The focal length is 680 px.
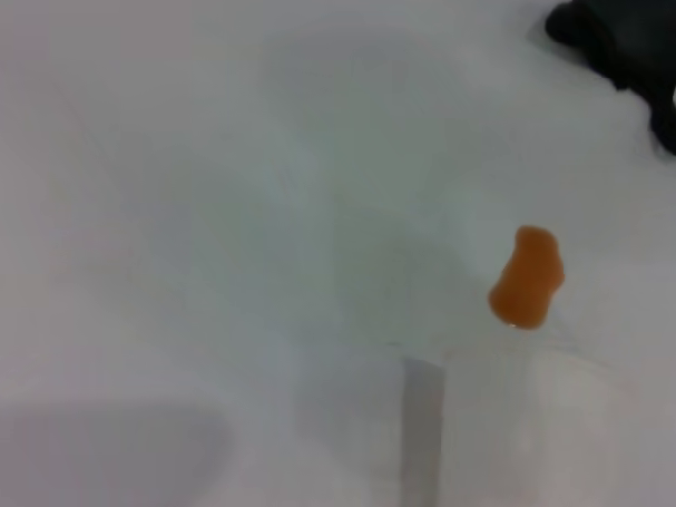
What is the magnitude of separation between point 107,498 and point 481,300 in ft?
0.593

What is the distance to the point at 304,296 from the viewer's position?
30.5 cm

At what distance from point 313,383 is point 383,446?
0.128 ft

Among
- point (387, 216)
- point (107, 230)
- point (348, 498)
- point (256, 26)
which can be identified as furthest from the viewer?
point (256, 26)

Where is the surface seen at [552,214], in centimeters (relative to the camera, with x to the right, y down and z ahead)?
(10.8, -2.0, 34.5)

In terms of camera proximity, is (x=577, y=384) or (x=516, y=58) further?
(x=516, y=58)

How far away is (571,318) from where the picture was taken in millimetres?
322

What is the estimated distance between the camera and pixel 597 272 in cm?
33.4

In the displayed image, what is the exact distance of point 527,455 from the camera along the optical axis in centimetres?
29.1

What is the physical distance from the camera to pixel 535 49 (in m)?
0.389

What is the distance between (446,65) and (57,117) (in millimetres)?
202

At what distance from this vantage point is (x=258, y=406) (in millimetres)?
282

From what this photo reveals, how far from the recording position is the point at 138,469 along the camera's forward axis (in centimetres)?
26.5

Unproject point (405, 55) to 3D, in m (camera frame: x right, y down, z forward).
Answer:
(0.037, -0.108, 0.372)

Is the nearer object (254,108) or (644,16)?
(254,108)

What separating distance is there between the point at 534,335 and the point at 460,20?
187 mm

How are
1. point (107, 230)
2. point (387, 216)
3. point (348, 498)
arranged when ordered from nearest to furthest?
point (348, 498) → point (107, 230) → point (387, 216)

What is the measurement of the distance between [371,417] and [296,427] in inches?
1.26

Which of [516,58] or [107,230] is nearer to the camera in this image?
[107,230]

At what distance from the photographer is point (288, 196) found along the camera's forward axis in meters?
0.325

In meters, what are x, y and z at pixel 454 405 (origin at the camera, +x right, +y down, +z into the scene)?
(0.051, 0.066, 0.295)

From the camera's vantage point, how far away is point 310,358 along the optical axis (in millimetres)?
294

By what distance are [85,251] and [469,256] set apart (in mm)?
176
